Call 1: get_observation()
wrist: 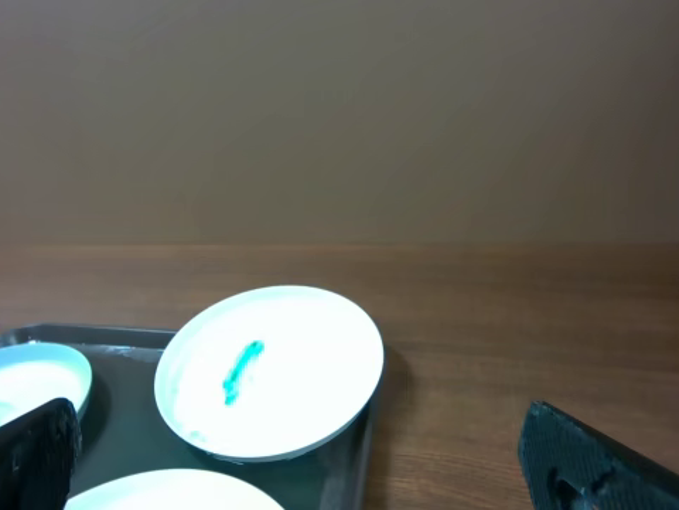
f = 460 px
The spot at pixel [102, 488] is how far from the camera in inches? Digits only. 10.6
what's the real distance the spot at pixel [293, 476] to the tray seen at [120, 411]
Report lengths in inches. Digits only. 6.3
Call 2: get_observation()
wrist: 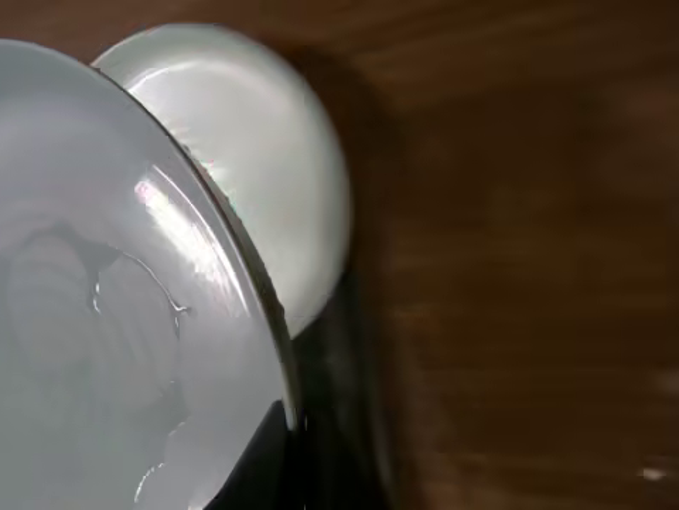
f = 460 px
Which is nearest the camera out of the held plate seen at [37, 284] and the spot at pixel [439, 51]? held plate seen at [37, 284]
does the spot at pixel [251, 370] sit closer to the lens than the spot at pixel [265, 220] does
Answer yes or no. yes
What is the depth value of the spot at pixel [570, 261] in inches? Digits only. 9.1
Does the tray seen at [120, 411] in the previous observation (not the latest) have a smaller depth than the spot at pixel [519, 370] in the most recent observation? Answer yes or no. no
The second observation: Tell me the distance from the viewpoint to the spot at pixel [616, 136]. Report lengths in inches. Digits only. 8.8
